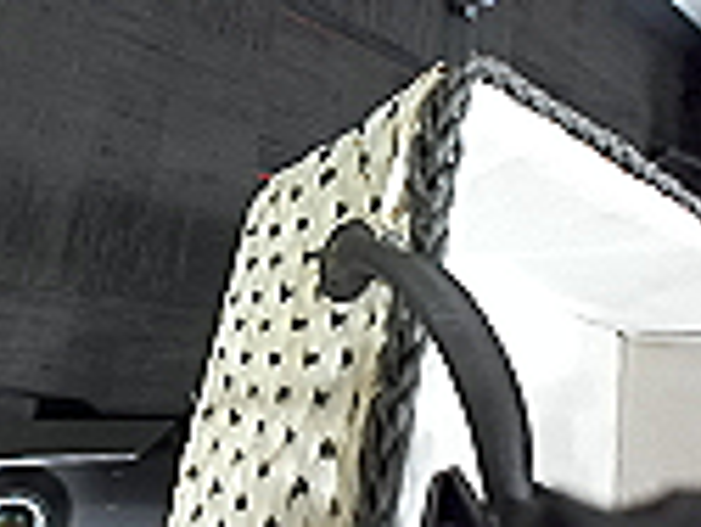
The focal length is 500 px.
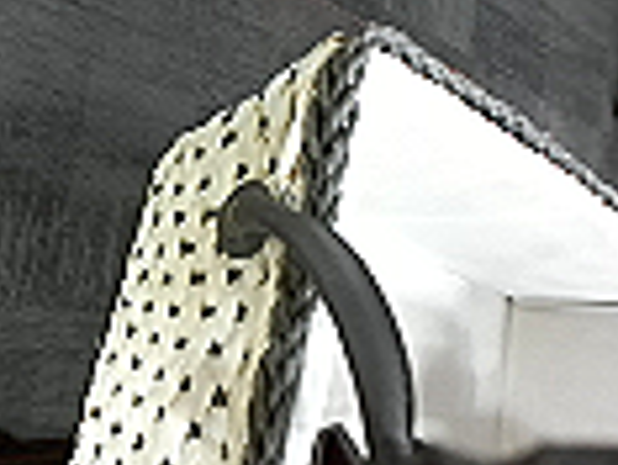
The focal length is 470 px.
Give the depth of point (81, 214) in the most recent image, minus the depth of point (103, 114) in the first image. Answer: -177 millimeters.
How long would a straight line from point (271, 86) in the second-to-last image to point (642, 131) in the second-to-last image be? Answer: Around 1328 millimeters.
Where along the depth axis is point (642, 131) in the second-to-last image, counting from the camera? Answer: Around 1638 millimeters.
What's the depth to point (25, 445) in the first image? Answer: Around 490 millimeters.
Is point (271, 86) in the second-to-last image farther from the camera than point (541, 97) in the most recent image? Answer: Nope.
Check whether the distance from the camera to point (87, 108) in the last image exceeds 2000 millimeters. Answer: Nope.
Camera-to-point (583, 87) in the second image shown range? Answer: Around 1445 millimeters.
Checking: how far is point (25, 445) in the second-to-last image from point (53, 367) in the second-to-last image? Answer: Around 255 millimeters.
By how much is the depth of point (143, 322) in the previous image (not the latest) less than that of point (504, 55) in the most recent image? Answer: 422 millimeters.
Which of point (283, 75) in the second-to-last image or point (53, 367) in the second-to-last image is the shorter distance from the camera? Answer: Point (53, 367) in the second-to-last image.
